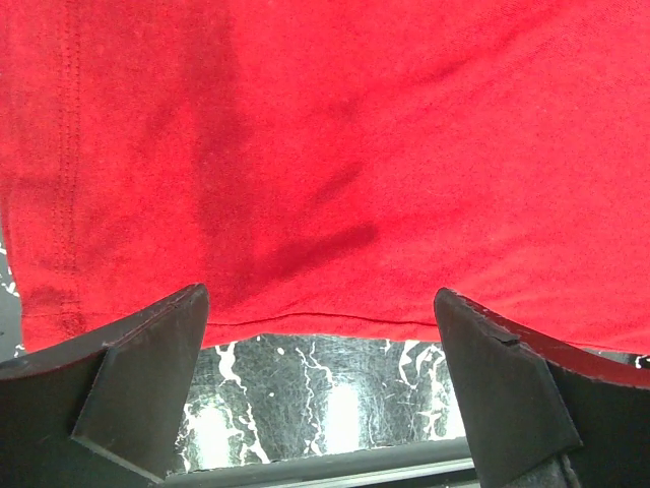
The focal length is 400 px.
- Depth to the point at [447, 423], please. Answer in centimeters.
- about 26.2 centimeters
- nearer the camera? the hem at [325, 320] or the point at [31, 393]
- the point at [31, 393]
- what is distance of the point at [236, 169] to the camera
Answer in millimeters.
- about 188 millimeters
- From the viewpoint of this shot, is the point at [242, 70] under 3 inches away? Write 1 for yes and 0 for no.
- 0
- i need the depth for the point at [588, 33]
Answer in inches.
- about 7.5 inches
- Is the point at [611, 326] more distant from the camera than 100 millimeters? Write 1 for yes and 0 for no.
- 1
